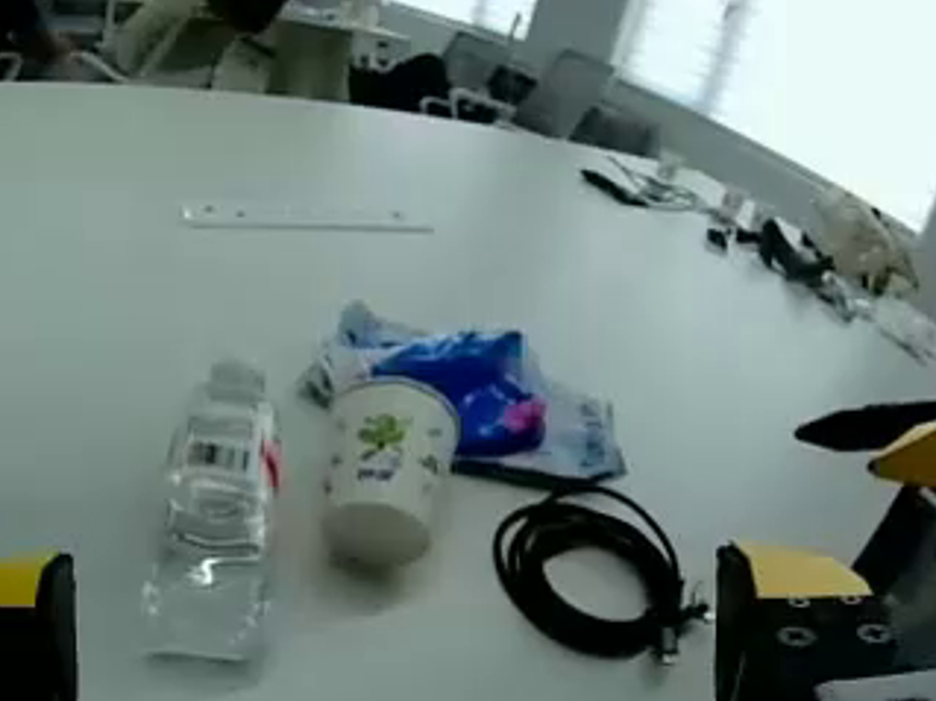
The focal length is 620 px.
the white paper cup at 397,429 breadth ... 5.7 cm.
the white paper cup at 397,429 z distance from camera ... 30.6 cm.
